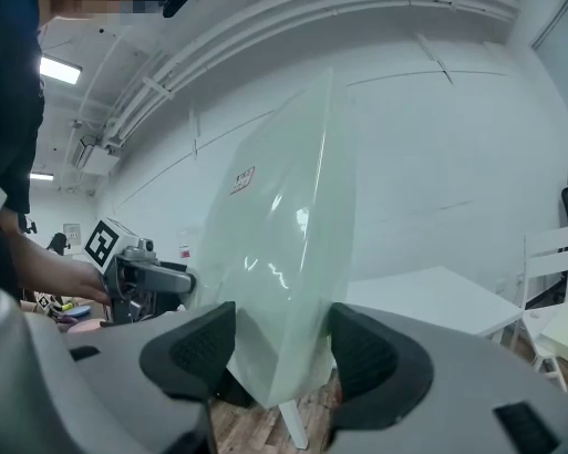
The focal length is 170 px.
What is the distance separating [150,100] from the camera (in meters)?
1.29

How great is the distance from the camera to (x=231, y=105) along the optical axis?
1423 millimetres

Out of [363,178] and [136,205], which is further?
[136,205]

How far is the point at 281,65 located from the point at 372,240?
5.829 feet

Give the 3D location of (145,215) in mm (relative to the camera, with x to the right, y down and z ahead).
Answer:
(-1991, -149, 1994)

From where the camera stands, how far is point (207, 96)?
1549 mm

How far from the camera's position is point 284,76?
4.027 feet

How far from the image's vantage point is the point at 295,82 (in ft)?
3.92

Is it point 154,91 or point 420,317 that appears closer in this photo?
point 420,317

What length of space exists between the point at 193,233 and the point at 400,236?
165.2cm

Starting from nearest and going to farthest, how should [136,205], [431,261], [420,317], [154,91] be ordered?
[420,317], [431,261], [154,91], [136,205]

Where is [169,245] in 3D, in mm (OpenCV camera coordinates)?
(-1374, 233, 1787)

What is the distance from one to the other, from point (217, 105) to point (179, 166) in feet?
2.68

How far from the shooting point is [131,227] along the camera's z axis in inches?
86.68

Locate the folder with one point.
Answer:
[279, 257]

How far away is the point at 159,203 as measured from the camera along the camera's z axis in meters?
1.85

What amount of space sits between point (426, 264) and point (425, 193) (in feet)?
1.57

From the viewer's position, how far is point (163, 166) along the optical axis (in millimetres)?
1818
